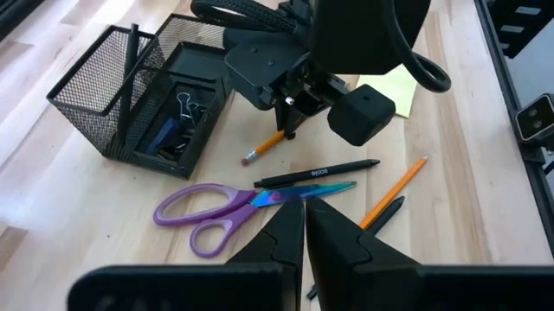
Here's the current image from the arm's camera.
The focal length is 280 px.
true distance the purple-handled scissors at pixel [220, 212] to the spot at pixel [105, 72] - 18.5cm.
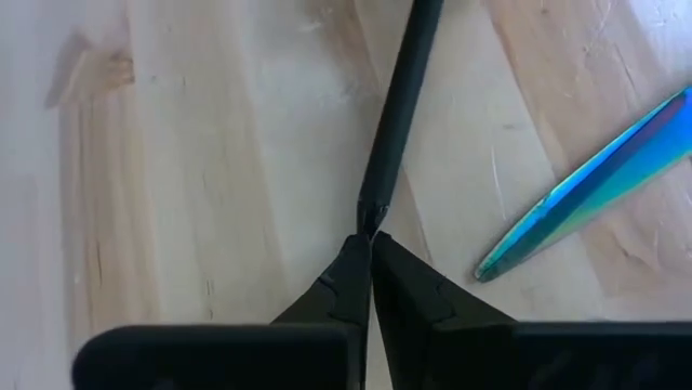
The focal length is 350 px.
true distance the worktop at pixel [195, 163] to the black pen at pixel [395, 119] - 6.4cm.
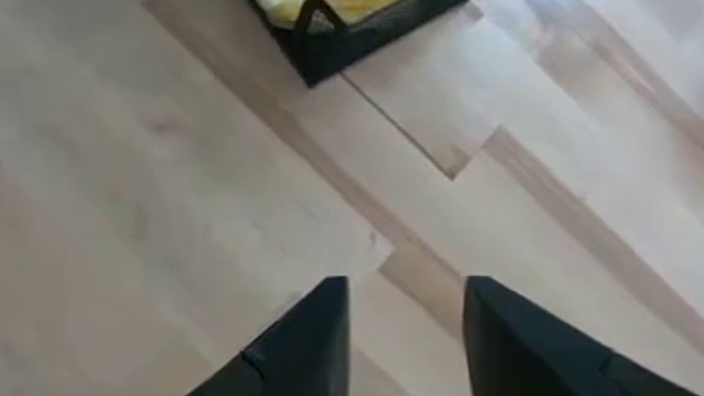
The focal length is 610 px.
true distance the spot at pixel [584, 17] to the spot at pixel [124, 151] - 25.4cm.
